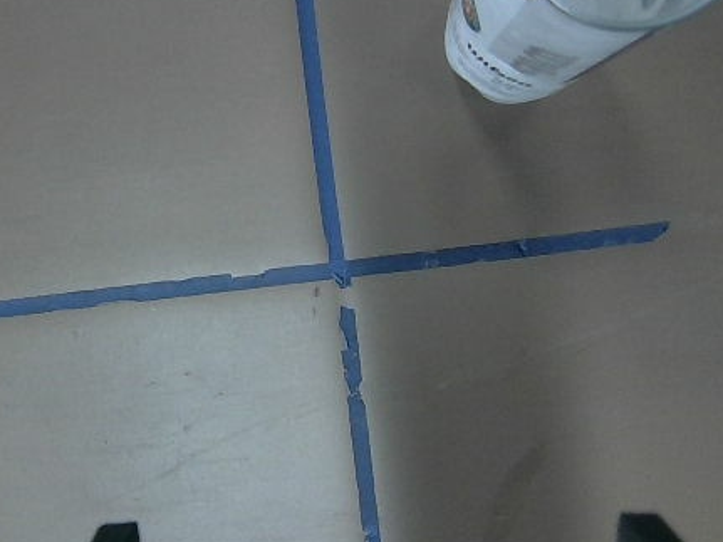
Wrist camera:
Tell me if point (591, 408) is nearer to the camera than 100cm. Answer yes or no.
yes
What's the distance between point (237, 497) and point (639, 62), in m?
0.339m
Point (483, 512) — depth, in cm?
46.3cm
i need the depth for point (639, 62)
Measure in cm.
43.4cm
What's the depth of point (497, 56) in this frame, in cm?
32.5cm
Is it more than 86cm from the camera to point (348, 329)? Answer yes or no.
no
